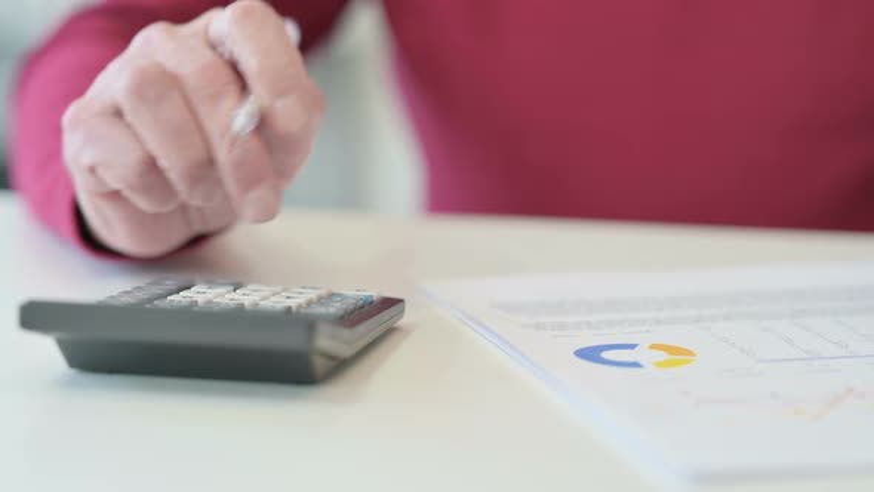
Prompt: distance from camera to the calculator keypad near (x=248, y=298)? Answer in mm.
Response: 630

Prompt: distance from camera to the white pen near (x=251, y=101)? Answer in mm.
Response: 721

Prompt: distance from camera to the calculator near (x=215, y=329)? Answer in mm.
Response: 564

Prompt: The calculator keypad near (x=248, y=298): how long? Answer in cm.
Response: 12.0

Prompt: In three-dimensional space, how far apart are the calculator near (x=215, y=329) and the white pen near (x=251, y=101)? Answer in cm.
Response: 19.0

